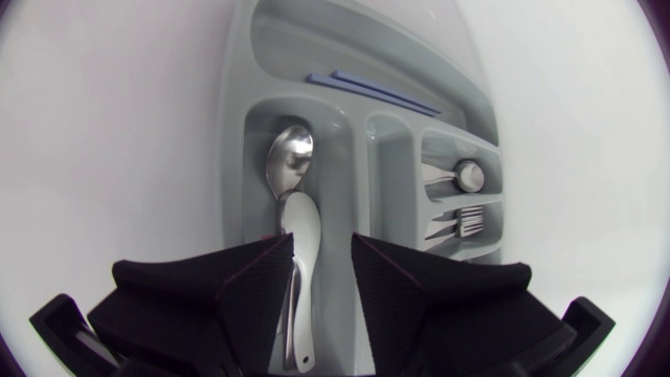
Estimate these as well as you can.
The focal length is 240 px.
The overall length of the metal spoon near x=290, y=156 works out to 4.0 centimeters.
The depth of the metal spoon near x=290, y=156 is 13.0 centimeters.
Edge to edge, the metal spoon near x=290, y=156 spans 2.4 centimeters.
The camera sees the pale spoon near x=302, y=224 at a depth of 13.3 centimeters.
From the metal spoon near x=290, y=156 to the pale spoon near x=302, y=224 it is 3.9 centimeters.
